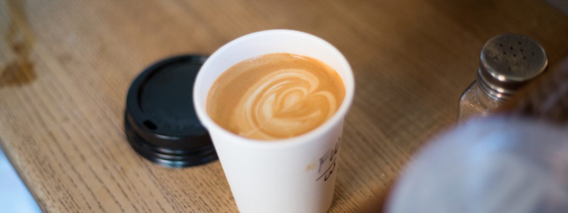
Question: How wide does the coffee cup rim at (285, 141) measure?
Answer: approximately 8.1 cm

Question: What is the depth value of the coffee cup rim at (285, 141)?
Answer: approximately 30.6 cm

